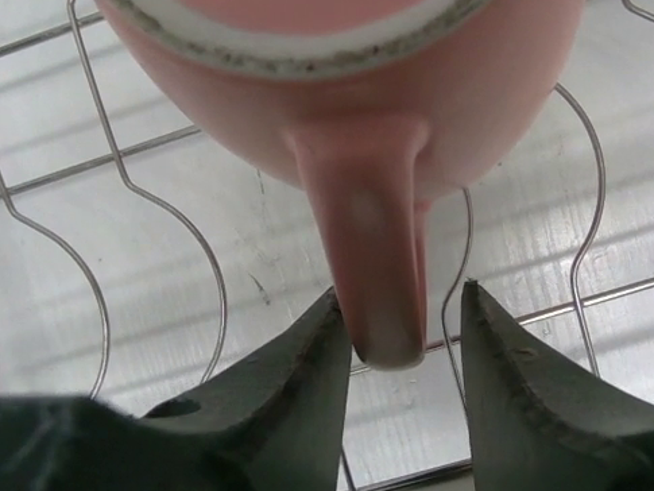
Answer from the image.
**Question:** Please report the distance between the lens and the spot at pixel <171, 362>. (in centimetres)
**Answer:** About 23.6 cm

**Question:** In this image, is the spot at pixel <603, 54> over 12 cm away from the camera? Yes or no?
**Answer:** Yes

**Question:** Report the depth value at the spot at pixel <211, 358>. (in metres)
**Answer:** About 0.233 m

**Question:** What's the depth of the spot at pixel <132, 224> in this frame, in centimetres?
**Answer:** About 23.4 cm

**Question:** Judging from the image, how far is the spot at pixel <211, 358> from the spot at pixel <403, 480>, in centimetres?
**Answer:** About 8.7 cm

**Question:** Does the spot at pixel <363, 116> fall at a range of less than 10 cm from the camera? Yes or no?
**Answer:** Yes

